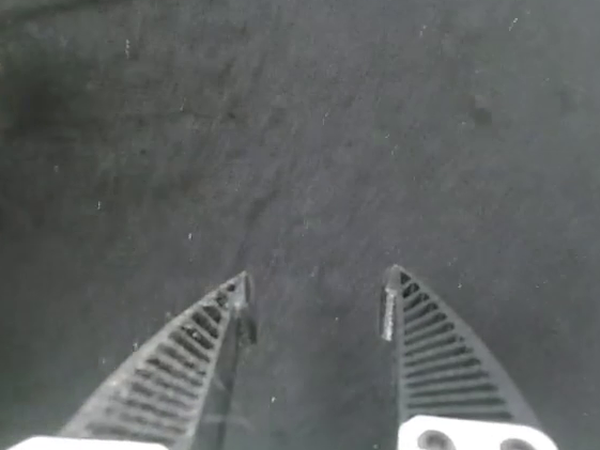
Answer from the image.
Prompt: For this image, determine the depth of the surface at (509, 114). Measure in mm. Return JSON.
Response: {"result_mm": 220}

Prompt: For this image, determine the depth of the surface at (364, 170). Measure in mm. Return JSON.
Response: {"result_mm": 199}

Prompt: For this image, determine the depth of the surface at (294, 282). Measure in mm. Return JSON.
Response: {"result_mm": 181}

Prompt: For this image, determine the depth of the surface at (568, 233). Measure in mm. Return JSON.
Response: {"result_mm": 210}

Prompt: For this image, determine the depth of the surface at (400, 210). Measure in mm. Return JSON.
Response: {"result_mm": 197}

Prompt: For this image, determine the depth of the surface at (536, 168). Measure in mm. Return JSON.
Response: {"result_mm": 215}

